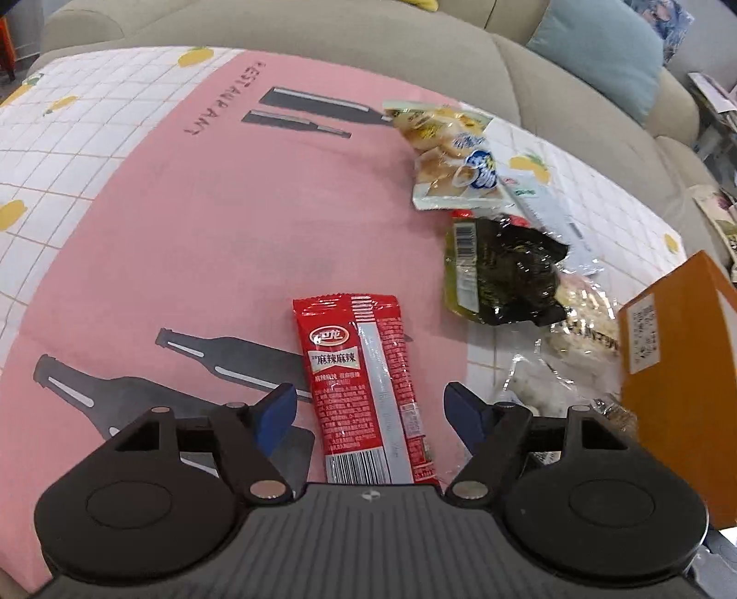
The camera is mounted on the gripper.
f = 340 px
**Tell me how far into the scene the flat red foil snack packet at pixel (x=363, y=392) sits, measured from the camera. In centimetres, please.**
17.4cm or so.

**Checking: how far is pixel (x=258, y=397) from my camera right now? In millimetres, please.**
I'd say 171mm.

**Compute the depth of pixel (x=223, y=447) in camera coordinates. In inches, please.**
Close to 2.9in.

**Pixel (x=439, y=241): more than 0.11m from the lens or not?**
Yes

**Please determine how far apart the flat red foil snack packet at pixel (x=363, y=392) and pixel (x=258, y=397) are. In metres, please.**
Roughly 0.056m in a straight line.

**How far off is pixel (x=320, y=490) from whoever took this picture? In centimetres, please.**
Around 6.1cm.

